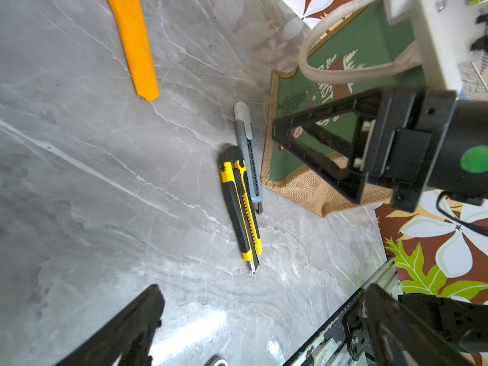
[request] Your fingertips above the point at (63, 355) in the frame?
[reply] Yes.
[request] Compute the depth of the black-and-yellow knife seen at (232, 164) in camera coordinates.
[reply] 271mm.
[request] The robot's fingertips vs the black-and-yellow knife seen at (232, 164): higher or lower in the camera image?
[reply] Lower.
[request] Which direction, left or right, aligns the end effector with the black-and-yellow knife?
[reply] Left.
